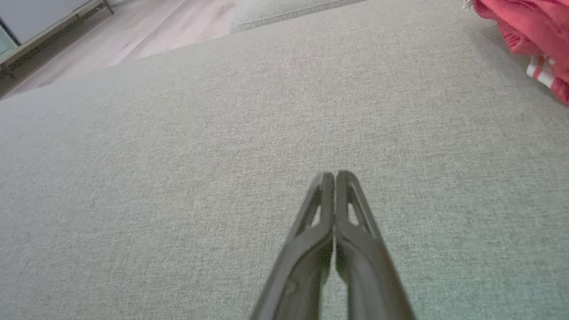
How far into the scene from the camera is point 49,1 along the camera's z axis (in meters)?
2.42

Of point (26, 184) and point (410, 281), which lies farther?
point (26, 184)

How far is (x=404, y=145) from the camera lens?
7.64 inches

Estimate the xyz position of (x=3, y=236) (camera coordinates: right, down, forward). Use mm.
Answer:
(-201, 55, 269)

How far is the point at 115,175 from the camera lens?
0.27m

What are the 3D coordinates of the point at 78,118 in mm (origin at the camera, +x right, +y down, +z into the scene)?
(-206, -42, 372)

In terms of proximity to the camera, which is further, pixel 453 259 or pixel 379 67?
pixel 379 67

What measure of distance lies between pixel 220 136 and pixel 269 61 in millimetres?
105

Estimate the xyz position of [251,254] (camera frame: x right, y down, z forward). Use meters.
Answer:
(-0.017, 0.049, 0.183)

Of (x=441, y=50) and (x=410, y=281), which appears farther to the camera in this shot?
(x=441, y=50)

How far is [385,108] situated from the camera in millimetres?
222

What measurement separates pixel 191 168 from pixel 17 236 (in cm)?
13.5

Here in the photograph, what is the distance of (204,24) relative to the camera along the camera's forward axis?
1.93 meters

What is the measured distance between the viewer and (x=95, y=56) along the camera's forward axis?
213.7 cm

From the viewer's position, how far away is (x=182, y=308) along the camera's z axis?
17.9 centimetres

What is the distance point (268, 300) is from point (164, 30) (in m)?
2.28

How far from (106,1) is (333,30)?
317.9 centimetres

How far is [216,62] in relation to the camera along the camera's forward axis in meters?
0.36

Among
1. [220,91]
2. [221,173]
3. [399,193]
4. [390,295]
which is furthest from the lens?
[220,91]

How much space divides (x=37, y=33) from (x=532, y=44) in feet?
9.27

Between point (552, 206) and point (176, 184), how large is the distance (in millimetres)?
216

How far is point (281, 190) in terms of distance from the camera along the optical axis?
20.3 cm

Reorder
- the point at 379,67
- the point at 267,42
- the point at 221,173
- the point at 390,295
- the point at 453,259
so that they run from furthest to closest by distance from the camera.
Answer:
1. the point at 267,42
2. the point at 379,67
3. the point at 221,173
4. the point at 453,259
5. the point at 390,295
